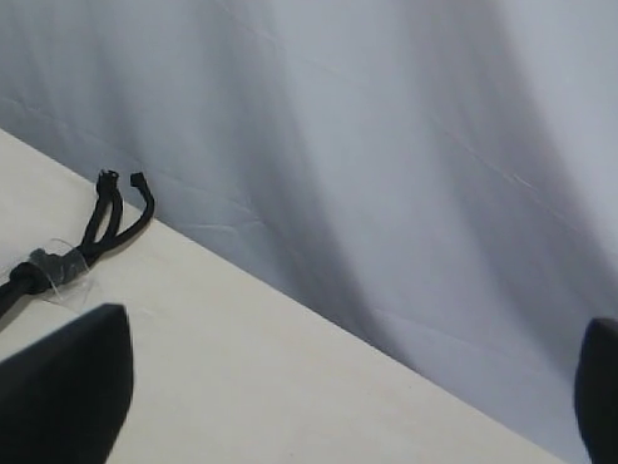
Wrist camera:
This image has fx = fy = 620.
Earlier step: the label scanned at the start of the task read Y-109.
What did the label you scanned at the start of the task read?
It read Y-109.
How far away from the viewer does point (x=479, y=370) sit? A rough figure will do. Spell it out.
Eighty-three centimetres
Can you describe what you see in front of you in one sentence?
A black cord-like item with two short ends and a clear piece of plastic around it lies on a pale surface, with a light grey cloth hanging behind and dark gripper fingers at the lower corners.
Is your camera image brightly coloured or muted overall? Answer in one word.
Muted
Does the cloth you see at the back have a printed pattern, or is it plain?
It is plain, with only soft folds and creases.
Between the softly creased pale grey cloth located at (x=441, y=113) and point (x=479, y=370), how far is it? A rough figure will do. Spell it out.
Thirty-six centimetres
